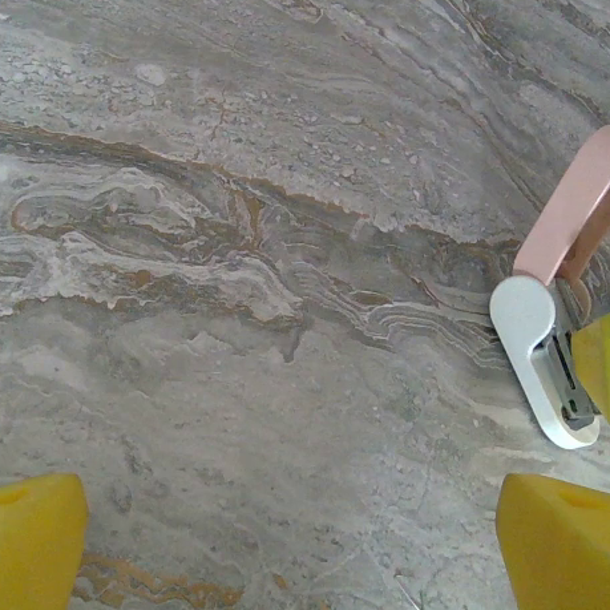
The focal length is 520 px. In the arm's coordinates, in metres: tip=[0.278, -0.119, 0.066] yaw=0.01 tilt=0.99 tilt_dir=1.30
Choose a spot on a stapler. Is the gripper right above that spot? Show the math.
Stapler: pixel (538, 306)
Going straight down, the gripper lands at: (213, 529)
Offset right in the picture ≈ 0.107 m
Offset up in the picture ≈ 0.075 m
Picture right, in the arm's axes = (cos(yaw), sin(yaw)) = (cos(0.01), sin(0.01)) = (1.000, 0.010)
Picture up, in the arm's axes = (-sin(yaw), cos(yaw)) = (-0.010, 1.000)
Move = offset right × picture right + offset up × picture up = 0.107 × (1.000, 0.010) + 0.075 × (-0.010, 1.000) = (0.106, 0.076) m
Goal = tip + move = (0.278, -0.119) + (0.106, 0.076) = (0.384, -0.043) m
Distance to move = √(0.106² + 0.076²) = 0.130 m
Lined up (within 0.02 m)? 0.130 ≥ 0.02, so no
